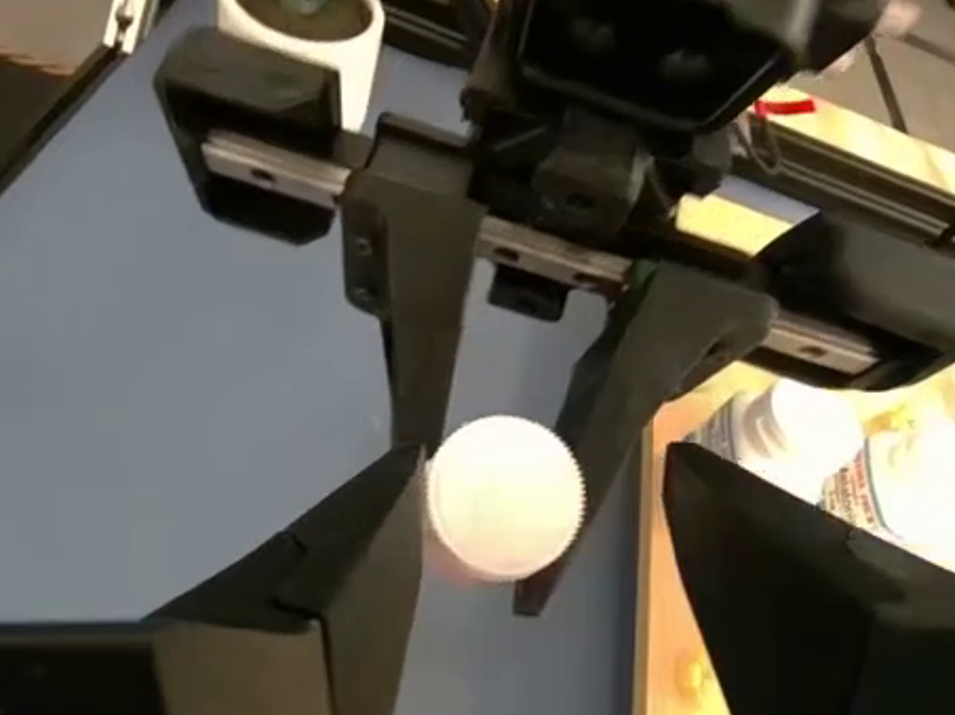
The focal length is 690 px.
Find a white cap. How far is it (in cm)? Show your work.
Pixel: (504, 475)
Opposite edges: (504, 416), (504, 581)
Span in the image = 581 - 416 = 165 px
Physical span ≈ 2.4 cm
Depth = focal length · physical span / span in the image = 690 · 2.4 / 165 = 10.0 cm
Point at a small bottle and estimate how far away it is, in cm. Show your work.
Pixel: (785, 431)
Opposite edges: (729, 399), (847, 461)
Span in the image = √((847 - 729)² + (461 - 399)²) = 133 px
Physical span ≈ 5.2 cm
Depth = focal length · physical span / span in the image = 690 · 5.2 / 133 = 27.0 cm
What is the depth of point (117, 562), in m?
0.278
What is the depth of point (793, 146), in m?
0.594
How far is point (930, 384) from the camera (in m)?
0.411
